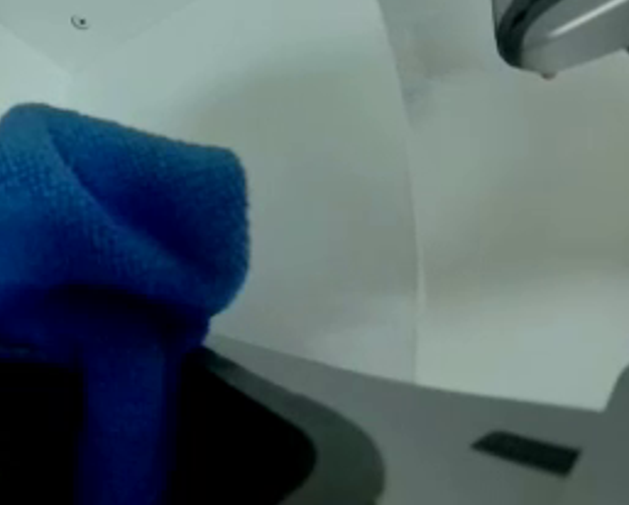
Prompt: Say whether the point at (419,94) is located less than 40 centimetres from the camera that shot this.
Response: No

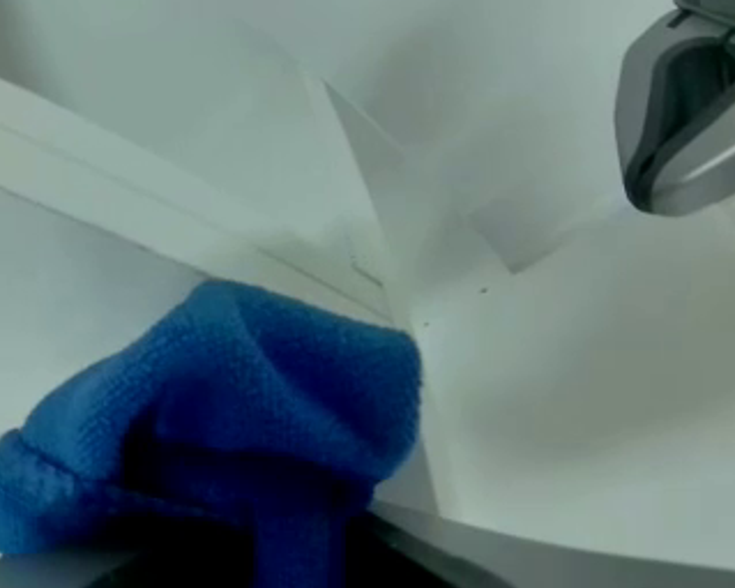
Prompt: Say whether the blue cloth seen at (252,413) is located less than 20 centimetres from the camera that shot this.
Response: Yes

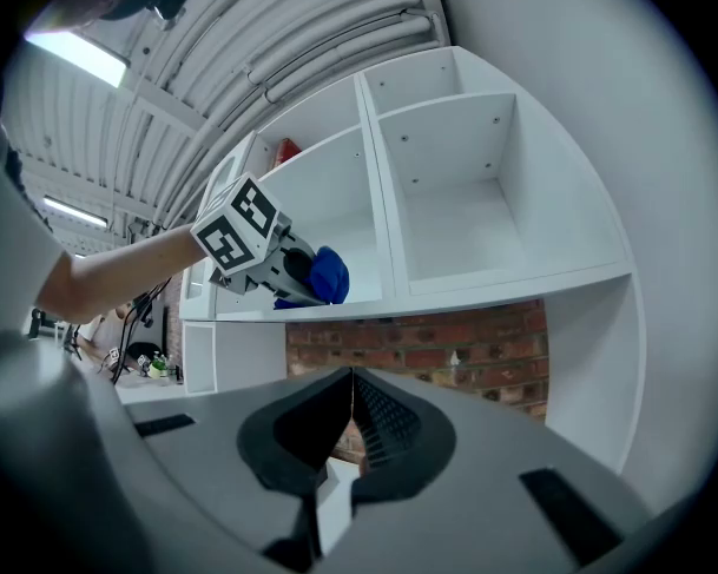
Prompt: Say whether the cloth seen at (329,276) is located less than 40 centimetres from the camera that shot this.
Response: Yes

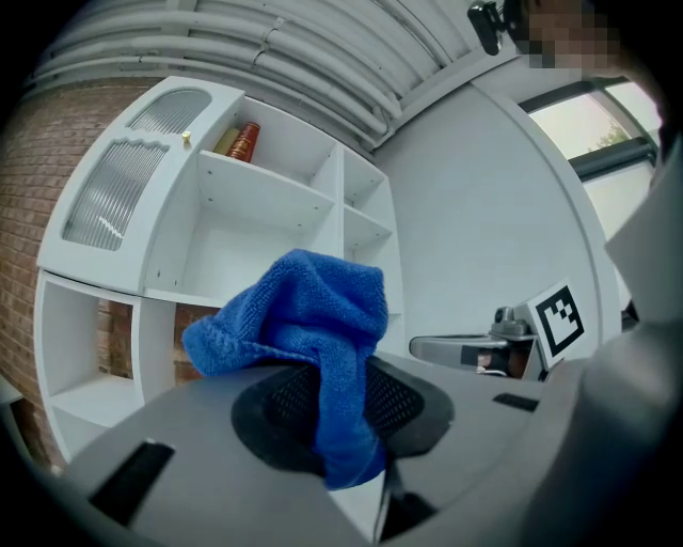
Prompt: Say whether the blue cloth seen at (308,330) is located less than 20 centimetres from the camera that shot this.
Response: Yes

